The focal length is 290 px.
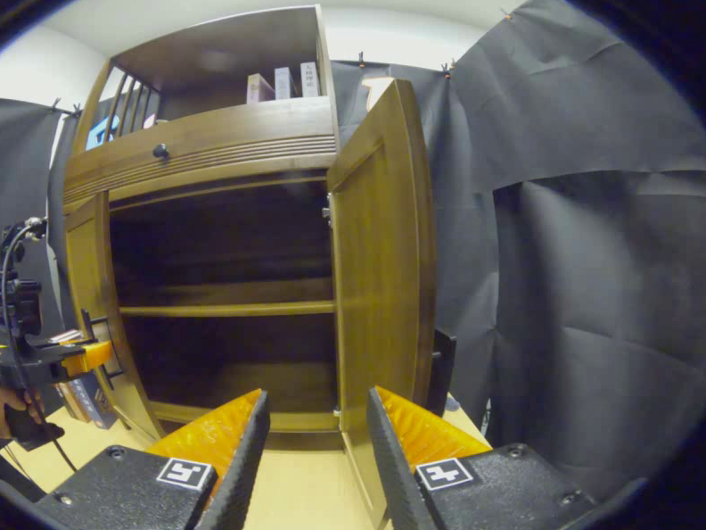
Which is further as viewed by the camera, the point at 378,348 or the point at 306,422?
the point at 306,422

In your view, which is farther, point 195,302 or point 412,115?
point 195,302

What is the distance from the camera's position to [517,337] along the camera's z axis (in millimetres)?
821

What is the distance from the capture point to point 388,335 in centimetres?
19.5

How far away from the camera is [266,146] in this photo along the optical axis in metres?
0.373

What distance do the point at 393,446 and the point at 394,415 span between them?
28 mm

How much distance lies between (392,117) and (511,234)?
0.857 m

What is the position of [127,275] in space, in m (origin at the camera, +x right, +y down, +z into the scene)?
(-0.555, 0.020, 0.548)

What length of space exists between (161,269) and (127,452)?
2.536 feet

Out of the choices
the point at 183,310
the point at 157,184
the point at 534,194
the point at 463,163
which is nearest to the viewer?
the point at 157,184

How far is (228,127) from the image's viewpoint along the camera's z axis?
365 mm

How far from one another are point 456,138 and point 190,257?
1085mm

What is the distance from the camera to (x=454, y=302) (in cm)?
106.6

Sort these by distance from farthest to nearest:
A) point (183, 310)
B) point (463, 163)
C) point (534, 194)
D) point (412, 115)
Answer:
point (463, 163) > point (534, 194) > point (183, 310) > point (412, 115)

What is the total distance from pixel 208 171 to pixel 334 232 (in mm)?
217

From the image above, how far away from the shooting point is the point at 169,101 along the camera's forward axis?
641mm

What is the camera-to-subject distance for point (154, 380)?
581 mm

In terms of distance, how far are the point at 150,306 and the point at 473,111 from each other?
49.50 inches

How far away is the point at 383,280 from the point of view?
0.199 metres

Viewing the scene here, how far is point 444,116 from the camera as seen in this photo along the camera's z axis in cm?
100.8

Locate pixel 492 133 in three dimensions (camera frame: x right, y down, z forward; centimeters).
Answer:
(49.4, -51.5, 80.7)

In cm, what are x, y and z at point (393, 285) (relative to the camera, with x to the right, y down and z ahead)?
(2.6, 1.5, 18.1)

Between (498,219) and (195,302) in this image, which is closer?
(195,302)
